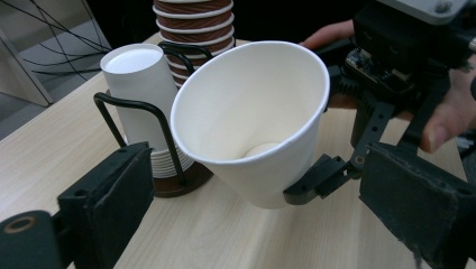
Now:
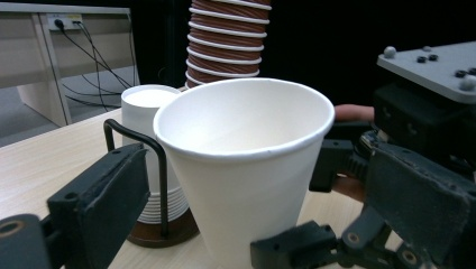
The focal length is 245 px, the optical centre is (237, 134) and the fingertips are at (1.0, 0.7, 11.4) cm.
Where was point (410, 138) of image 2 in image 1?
[392, 56]
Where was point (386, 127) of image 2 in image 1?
[369, 47]
